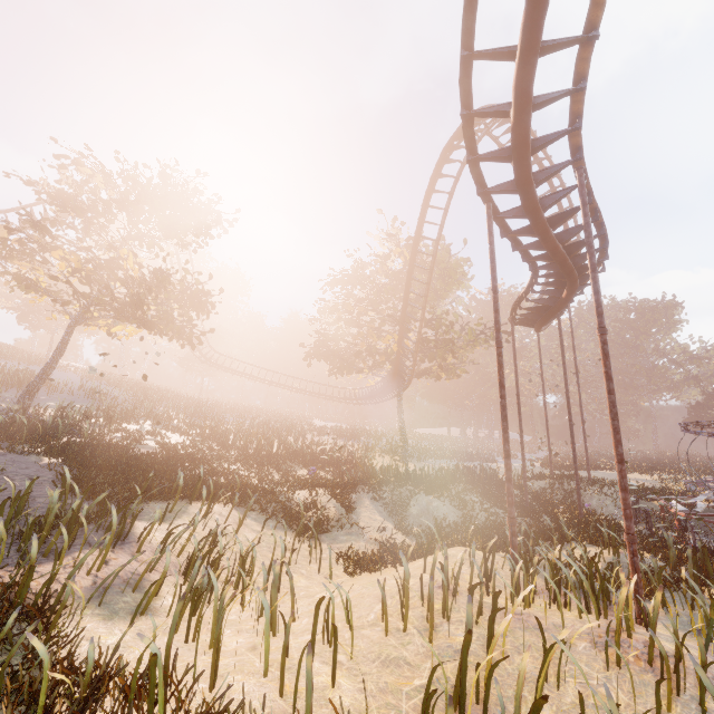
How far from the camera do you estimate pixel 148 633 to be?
210 inches

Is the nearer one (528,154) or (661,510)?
(528,154)

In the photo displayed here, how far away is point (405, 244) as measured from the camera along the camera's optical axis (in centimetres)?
2827

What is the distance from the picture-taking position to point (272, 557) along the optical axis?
8875 millimetres

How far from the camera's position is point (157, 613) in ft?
19.3

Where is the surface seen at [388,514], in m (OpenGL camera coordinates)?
(1.30, -6.44, -14.56)

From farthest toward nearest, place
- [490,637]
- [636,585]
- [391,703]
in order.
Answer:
[636,585], [490,637], [391,703]

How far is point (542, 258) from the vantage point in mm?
11125

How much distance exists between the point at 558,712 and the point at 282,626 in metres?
4.12

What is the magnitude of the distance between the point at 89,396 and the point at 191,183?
18537 millimetres

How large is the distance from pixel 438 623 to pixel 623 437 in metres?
78.4

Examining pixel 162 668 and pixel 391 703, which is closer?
pixel 162 668

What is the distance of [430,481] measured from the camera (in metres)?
19.3

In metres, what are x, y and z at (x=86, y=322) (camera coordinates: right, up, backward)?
(-16.96, 2.13, -22.38)

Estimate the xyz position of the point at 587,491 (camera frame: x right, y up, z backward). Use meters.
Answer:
(13.01, -7.59, -20.16)

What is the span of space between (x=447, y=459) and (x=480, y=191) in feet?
112

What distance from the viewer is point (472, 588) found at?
5.22m

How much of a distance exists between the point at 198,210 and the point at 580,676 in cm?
2322

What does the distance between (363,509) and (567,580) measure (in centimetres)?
843

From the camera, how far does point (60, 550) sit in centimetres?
619

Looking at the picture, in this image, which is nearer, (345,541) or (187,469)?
(345,541)

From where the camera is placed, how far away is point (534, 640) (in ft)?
17.8

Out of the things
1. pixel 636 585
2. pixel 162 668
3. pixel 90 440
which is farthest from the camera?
pixel 90 440
